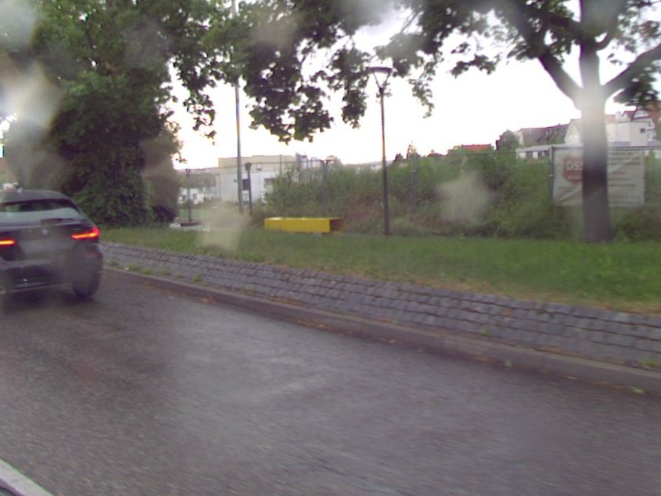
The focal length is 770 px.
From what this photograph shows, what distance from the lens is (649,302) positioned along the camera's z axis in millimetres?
6664

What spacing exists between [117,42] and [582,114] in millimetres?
9478

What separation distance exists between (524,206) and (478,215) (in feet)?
3.53

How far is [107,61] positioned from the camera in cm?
1691

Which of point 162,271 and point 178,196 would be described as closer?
point 162,271

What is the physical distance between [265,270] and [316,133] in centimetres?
216

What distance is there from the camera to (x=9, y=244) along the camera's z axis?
834cm

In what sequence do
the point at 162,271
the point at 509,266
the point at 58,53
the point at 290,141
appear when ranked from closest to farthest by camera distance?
the point at 509,266 < the point at 290,141 < the point at 162,271 < the point at 58,53

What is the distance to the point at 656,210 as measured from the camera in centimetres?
1675

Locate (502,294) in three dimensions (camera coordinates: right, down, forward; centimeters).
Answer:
(159, 41, 733)

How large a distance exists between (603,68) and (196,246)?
6.89m

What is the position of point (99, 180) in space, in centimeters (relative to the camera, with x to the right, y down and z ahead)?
(-541, -153, 1781)

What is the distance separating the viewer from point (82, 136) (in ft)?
50.0

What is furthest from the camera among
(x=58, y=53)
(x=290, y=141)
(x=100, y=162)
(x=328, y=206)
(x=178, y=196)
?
(x=328, y=206)

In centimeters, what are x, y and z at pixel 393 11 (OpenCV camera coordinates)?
(75, -273, 900)

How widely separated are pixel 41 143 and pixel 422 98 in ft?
25.4

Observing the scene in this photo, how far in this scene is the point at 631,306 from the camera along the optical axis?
664cm

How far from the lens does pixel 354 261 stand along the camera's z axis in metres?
9.74

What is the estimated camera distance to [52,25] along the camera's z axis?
14250 mm

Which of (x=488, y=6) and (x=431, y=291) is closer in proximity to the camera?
(x=431, y=291)

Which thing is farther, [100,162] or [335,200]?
[335,200]

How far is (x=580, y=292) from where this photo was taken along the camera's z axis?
7.16 m

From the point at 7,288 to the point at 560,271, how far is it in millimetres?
5813
